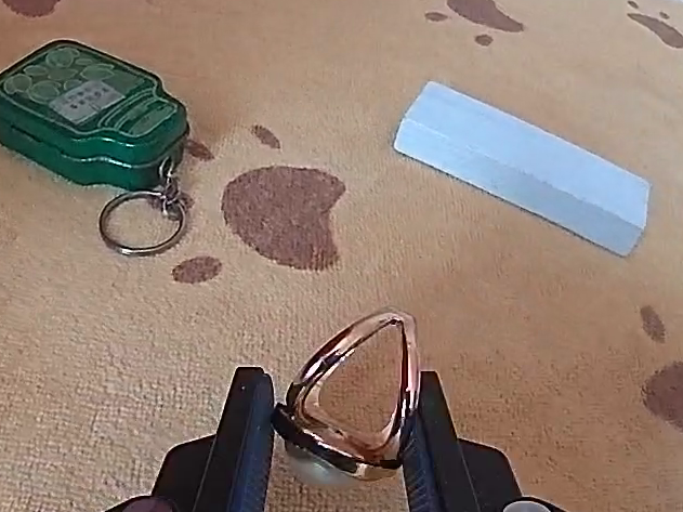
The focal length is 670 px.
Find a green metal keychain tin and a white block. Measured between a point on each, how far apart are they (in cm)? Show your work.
Green metal keychain tin: at (74, 109), depth ~ 18.8 cm
White block: at (452, 133), depth ~ 22.1 cm
Gap in the image plane ~ 11.8 cm
Depth gap = 22.1 - 18.8 = 3.3 cm
Distance = sqrt(gap in the image plane**2 + depth gap**2) = sqrt(11.8**2 + 3.3**2) = 12.3 cm
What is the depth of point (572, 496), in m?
0.145
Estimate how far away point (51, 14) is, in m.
0.263
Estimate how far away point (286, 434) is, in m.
0.117
